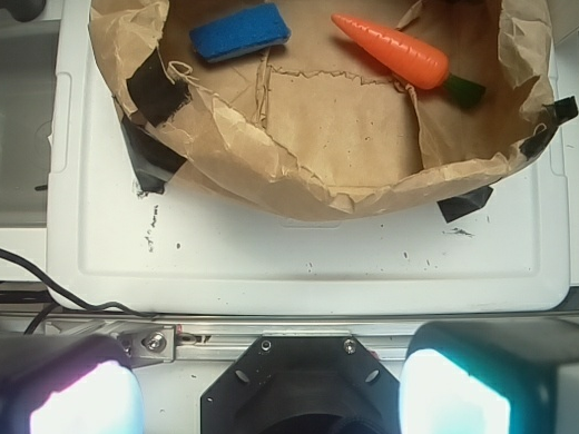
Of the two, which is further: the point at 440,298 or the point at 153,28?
the point at 440,298

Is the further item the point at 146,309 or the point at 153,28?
the point at 146,309

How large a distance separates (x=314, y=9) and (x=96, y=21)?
17.6 centimetres

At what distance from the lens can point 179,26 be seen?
0.934ft

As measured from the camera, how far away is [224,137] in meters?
0.165

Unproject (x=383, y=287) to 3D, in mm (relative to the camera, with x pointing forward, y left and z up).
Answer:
(282, -71, -53)

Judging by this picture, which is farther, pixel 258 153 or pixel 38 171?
pixel 38 171

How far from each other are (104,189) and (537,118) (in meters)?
0.284

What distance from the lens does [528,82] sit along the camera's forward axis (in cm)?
19.9

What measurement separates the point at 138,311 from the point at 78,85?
0.188 m

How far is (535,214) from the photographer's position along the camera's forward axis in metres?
0.296

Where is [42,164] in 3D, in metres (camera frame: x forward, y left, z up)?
(0.290, 0.208, 0.046)

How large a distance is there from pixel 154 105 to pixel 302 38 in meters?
0.173

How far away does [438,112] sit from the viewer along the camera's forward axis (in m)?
0.295

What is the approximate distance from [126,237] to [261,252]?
0.105 metres

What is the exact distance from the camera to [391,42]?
0.271 m

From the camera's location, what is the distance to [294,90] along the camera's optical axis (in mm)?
291

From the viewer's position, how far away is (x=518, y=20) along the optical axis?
19.9cm

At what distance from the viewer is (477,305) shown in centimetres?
28.5

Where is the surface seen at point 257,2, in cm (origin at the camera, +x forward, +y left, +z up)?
(28.7, 2.4, 17.0)

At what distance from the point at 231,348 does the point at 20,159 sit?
241 millimetres
